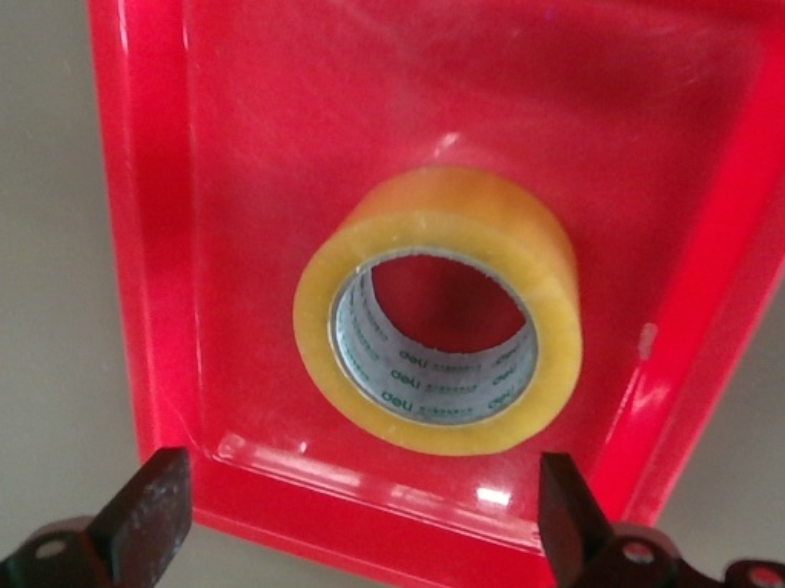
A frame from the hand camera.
Is the tray at (160,232) to your left, gripper-wise? Answer yes or no.
Yes
Give me the range from the camera to the tray at (160,232). Round it.
0.27 m
As the gripper's camera sees it, which way, up or down, to aim at the tray at (160,232)?
Up
